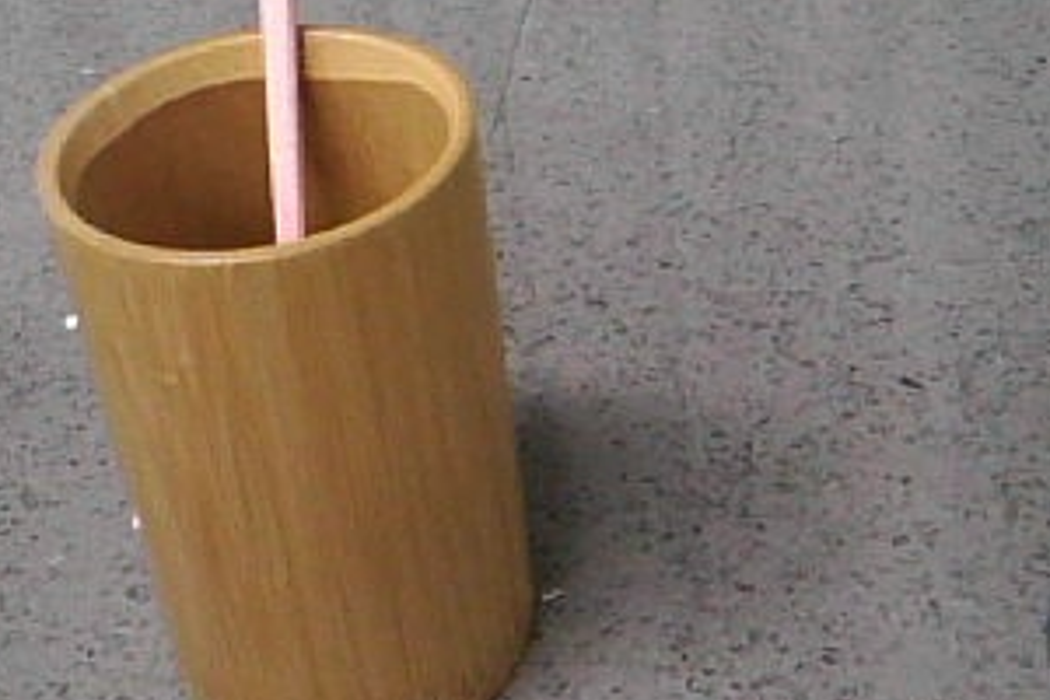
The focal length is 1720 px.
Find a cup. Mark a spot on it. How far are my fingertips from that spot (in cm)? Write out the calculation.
Where the fingertips would meet: at (491, 597), depth ≈ 11.7 cm
Cup: at (306, 400), depth ≈ 30.3 cm
Forward = object depth − fingertip depth = 30.3 − 11.7 = 18.6 cm
Right of the fingertips ≈ -2.8 cm
Down from the fingertips ≈ 1.7 cm
Distance = √(forward² + right² + down²) = √(18.6² + (-2.8)² + 1.7²) = 18.9 cm
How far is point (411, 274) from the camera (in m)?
0.300
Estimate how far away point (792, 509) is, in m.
0.400
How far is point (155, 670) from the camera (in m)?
0.384
